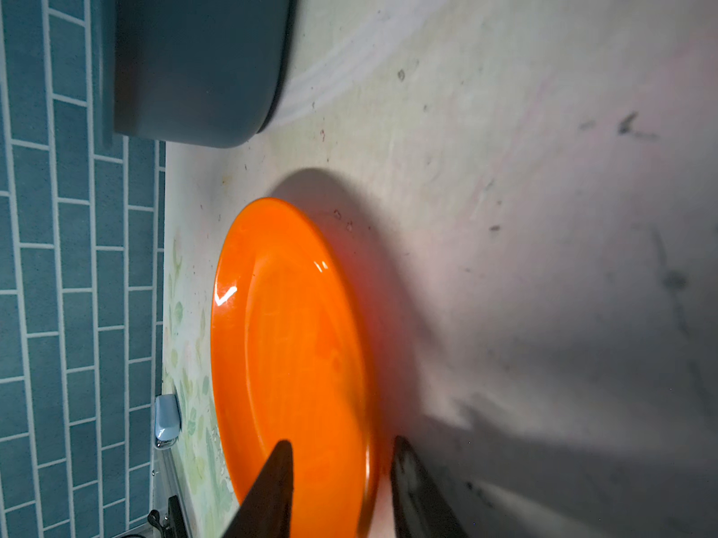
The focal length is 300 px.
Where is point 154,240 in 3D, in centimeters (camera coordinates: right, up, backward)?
(-34.7, 4.5, -49.1)

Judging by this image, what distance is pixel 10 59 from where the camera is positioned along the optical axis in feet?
1.156

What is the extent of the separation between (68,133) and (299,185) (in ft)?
1.548

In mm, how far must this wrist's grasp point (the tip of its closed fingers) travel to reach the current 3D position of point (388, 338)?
38

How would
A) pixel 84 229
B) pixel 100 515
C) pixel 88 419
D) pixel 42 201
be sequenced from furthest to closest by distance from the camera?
pixel 100 515 > pixel 88 419 > pixel 84 229 > pixel 42 201

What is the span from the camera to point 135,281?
0.485m

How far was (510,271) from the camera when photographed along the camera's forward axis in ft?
0.239

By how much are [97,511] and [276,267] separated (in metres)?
0.728

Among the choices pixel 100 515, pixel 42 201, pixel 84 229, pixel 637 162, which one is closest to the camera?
pixel 637 162

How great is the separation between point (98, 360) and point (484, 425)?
0.622m

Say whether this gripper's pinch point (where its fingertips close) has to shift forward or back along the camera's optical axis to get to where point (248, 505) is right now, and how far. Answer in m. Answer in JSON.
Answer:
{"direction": "back", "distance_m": 0.027}

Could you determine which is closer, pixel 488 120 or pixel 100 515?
pixel 488 120

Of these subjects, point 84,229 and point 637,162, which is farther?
point 84,229

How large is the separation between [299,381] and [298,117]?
0.115 meters

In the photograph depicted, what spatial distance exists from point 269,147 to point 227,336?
4.25 inches

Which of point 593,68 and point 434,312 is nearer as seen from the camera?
point 593,68

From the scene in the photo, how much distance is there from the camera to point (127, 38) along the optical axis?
0.317ft

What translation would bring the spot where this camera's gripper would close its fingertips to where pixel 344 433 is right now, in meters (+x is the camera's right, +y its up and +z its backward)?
(0.003, -0.002, -0.016)

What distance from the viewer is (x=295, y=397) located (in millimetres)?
136

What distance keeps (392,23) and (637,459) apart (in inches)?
4.74

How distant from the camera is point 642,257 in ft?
0.188

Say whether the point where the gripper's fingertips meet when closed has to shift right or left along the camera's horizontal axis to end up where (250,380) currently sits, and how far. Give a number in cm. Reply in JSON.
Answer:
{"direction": "left", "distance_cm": 5.7}

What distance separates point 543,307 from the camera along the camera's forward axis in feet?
0.223

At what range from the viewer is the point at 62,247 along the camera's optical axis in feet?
1.361

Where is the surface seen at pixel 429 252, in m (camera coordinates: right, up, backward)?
(0.020, 0.004, -0.089)

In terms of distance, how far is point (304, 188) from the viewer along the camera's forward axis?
0.462ft

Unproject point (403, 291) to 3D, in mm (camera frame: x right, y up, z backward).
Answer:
(14, -7, -96)
